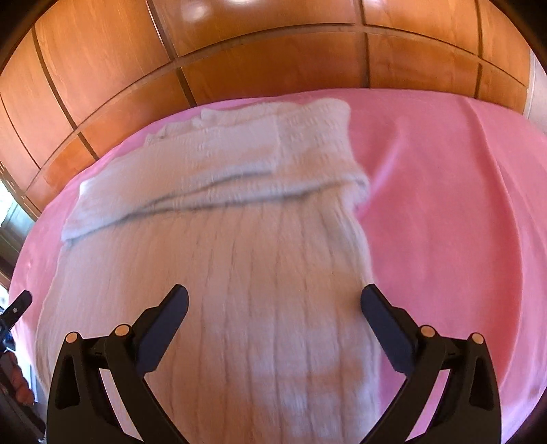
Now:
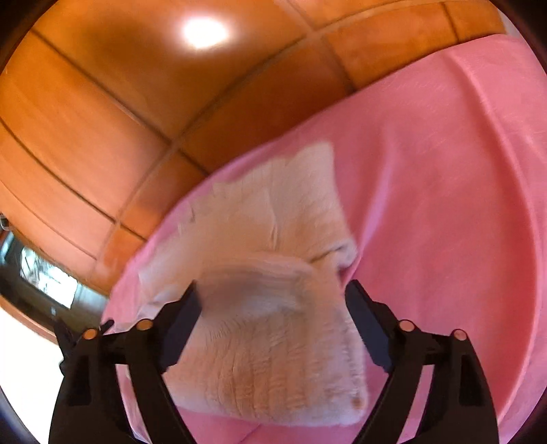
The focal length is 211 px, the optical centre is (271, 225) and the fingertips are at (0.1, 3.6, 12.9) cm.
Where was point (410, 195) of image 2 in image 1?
[417, 174]
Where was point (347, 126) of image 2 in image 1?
[364, 107]
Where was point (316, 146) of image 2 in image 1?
[338, 101]
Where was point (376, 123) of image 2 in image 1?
[389, 113]
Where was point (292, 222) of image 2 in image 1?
[301, 151]
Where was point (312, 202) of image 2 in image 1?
[328, 140]
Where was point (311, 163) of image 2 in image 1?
[331, 111]
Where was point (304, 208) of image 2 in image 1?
[318, 143]
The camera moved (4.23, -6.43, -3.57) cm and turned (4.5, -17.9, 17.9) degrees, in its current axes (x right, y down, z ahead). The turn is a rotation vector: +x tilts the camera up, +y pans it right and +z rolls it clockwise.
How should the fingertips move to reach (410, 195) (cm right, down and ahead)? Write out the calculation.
Same point in image 1: (417, 174)
Lens distortion: too large to triangulate
Depth by eye ≈ 16.2 cm
Right of the camera ≈ 12.9 cm
Down from the camera ≈ -2.8 cm
Offset = (right, down, depth) − fingertips = (12.9, -2.8, 16.2) − (0.1, 3.6, 12.9) = (12.8, -6.4, 3.3) cm
If I closed now, would that point be between the fingertips? no
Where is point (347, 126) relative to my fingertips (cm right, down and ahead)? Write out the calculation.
Same point in image 1: (364, 107)
Lens distortion: too large to triangulate
Depth by eye ≈ 26.3 cm
Right of the camera ≈ 11.0 cm
Down from the camera ≈ -14.2 cm
Offset = (right, down, depth) − fingertips = (11.0, -14.2, 26.3) − (0.1, 3.6, 12.9) = (10.9, -17.8, 13.4) cm
If I closed now, would that point be between the fingertips? no
